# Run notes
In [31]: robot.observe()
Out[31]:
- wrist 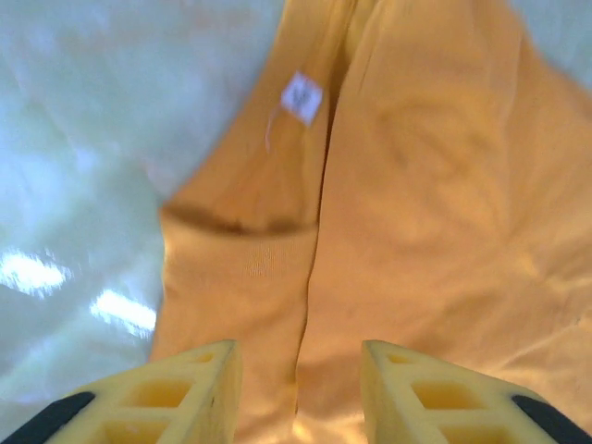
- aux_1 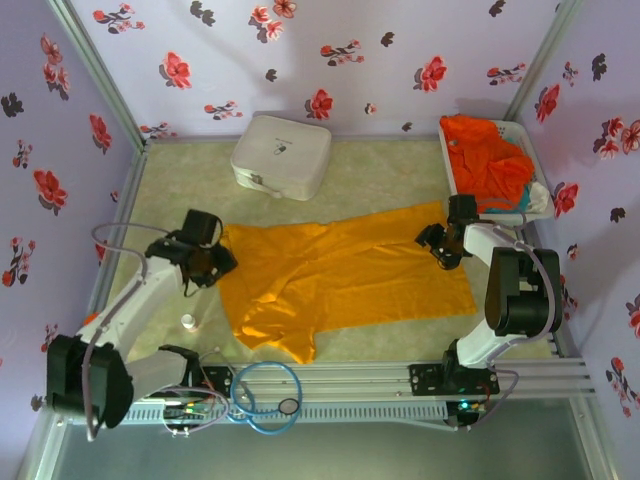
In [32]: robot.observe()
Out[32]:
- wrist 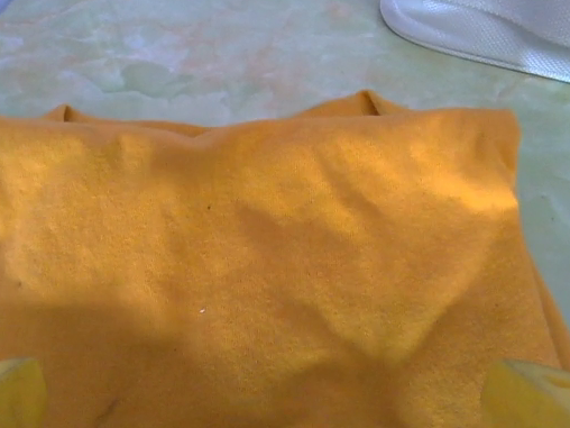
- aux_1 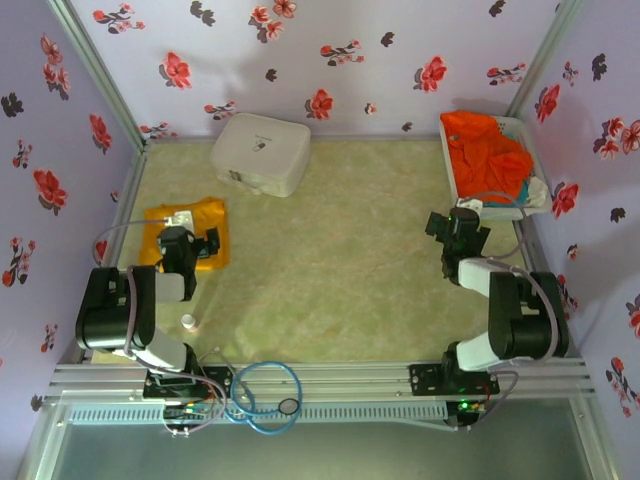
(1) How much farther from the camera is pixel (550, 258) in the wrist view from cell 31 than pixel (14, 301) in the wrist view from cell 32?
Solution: 10.3 centimetres
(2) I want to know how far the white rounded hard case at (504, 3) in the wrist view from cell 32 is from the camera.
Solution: 20.5 centimetres
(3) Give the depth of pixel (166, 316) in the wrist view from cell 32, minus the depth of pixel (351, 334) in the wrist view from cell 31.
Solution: -6.9 centimetres
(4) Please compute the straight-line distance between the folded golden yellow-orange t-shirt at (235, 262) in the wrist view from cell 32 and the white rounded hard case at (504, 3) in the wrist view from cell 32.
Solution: 17.2 centimetres
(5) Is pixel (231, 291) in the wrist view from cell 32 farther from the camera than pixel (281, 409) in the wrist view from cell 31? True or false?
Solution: False
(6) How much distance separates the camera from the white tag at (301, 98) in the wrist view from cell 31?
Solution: 16.4 centimetres
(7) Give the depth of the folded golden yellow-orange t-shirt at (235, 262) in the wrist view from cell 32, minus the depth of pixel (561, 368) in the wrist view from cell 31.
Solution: -12.1 centimetres
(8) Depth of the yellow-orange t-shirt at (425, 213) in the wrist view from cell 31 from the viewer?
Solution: 19.9 centimetres
